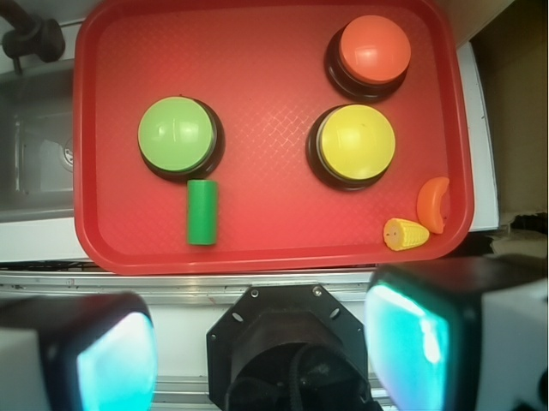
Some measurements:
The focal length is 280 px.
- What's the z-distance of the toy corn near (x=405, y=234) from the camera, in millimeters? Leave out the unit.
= 279
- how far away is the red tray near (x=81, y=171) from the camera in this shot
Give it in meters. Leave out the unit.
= 0.288
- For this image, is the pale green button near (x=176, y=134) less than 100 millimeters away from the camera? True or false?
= false
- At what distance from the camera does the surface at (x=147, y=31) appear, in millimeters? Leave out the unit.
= 309
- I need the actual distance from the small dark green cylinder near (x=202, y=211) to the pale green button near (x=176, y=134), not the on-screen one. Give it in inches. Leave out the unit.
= 3.0
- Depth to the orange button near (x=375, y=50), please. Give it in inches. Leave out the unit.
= 10.7
